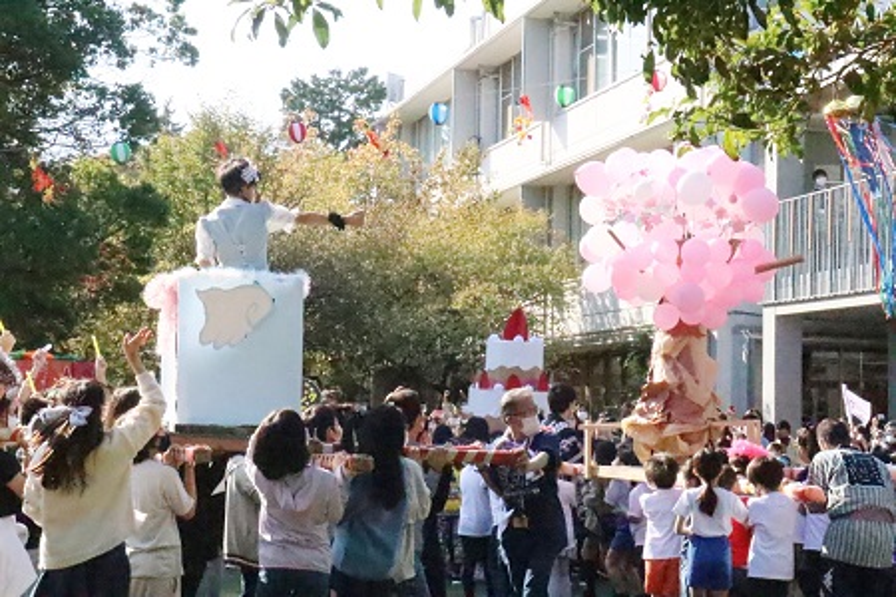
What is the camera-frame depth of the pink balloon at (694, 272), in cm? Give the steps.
Edges: (679, 270), (706, 275)
Physical span parallel to the image plane ≈ 16.4 cm
Span in pixels = √((706 - 679)² + (275 - 270)²) = 27 px
Focal length ≈ 1570 px
Depth = focal length × physical span / span in pixels = 1570 × 16.4 / 27 = 953.6 cm
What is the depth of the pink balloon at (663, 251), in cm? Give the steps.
Edges: (651, 251), (679, 251)
Physical span parallel to the image plane ≈ 17.3 cm
Span in pixels = 679 - 651 = 28 px
Depth = focal length × physical span / span in pixels = 1570 × 17.3 / 28 = 970.0 cm
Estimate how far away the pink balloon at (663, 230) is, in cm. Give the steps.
Edges: (648, 232), (682, 233)
Physical span parallel to the image plane ≈ 21.5 cm
Span in pixels = √((682 - 648)² + (233 - 232)²) = 34 px
Depth = focal length × physical span / span in pixels = 1570 × 21.5 / 34 = 992.8 cm
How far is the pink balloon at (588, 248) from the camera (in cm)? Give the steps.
Edges: (586, 233), (596, 260)
Physical span parallel to the image plane ≈ 19.7 cm
Span in pixels = √((596 - 586)² + (260 - 233)²) = 29 px
Depth = focal length × physical span / span in pixels = 1570 × 19.7 / 29 = 1066.5 cm
